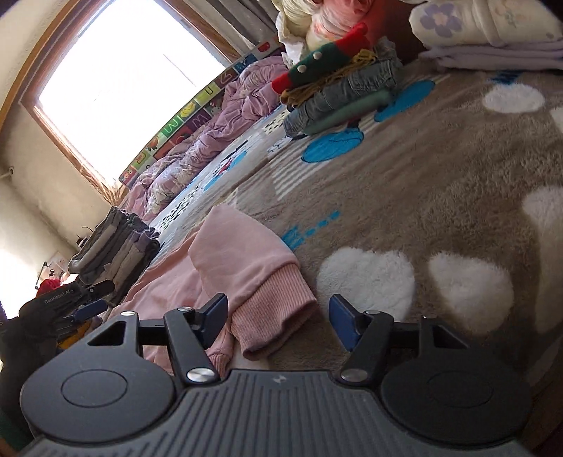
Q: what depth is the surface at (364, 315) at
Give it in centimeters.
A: 9.2 cm
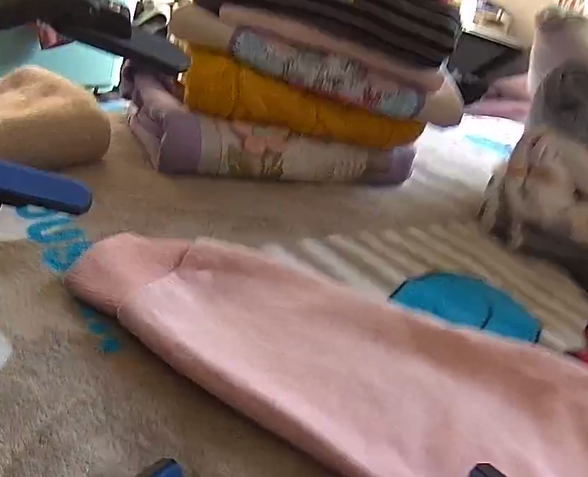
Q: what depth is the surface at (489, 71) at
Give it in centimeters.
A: 180.5 cm
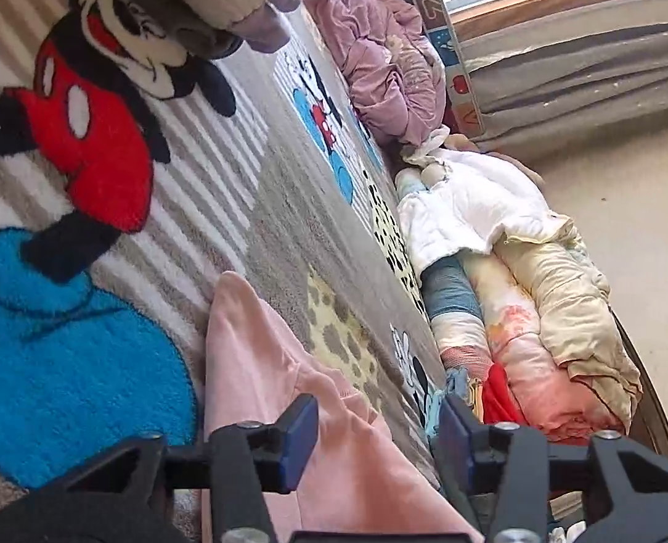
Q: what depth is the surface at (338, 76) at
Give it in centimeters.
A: 113.5 cm
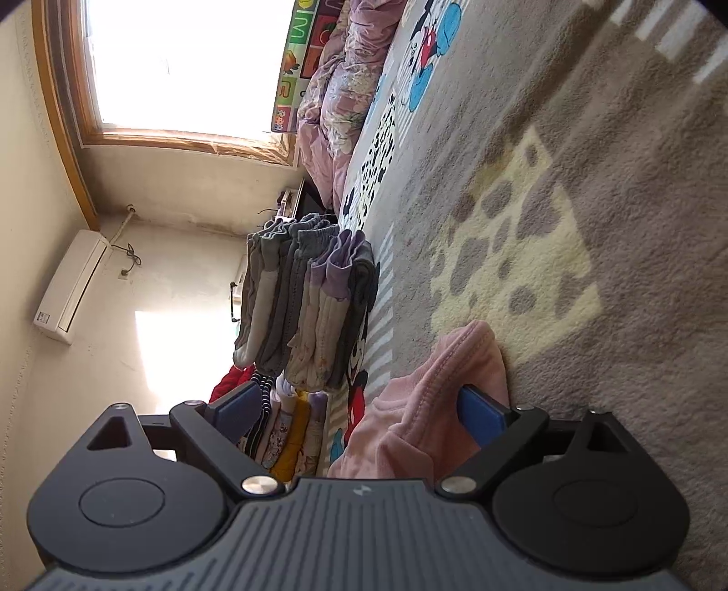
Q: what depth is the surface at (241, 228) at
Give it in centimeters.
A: 233.8 cm
